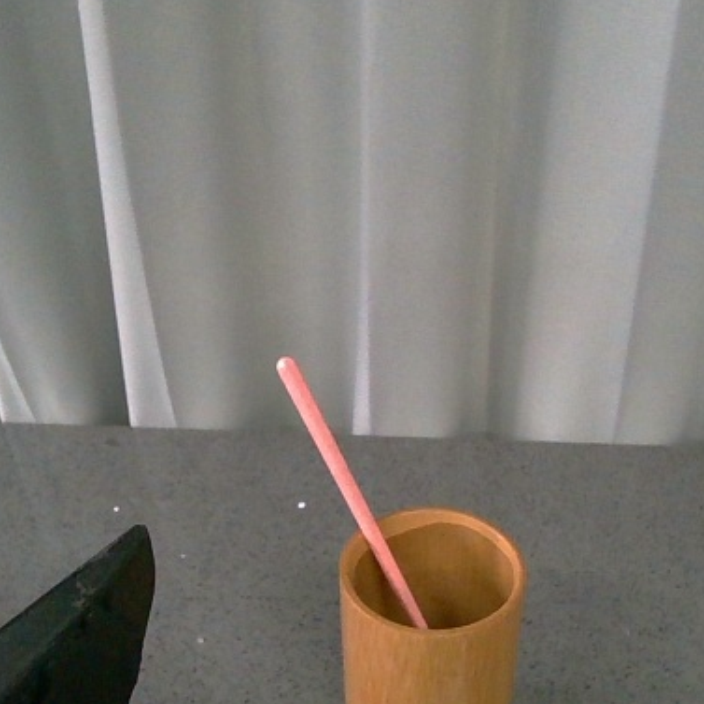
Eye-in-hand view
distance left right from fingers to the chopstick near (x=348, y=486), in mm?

Left 25 mm.

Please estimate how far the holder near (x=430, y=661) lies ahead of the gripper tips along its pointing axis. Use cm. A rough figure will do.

13 cm.

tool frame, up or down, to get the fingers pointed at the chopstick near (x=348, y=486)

Down.

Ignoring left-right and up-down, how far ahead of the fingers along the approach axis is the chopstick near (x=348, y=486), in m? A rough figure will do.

0.19 m.

